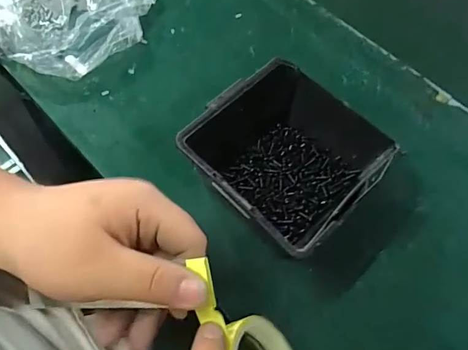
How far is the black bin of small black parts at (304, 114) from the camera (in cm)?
31.9
